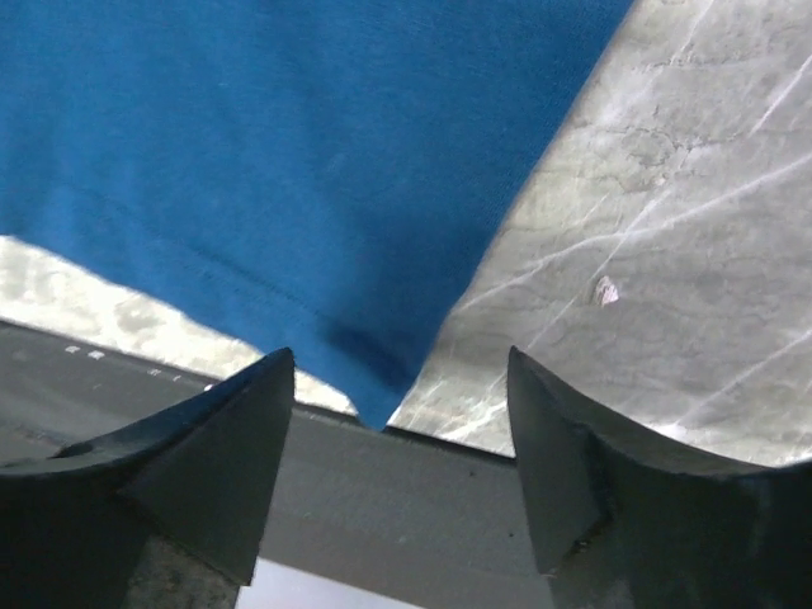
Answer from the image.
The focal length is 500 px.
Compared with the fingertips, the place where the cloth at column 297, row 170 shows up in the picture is higher.
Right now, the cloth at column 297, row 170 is 6.2 cm from the gripper tips.
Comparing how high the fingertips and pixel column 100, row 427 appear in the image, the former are higher.
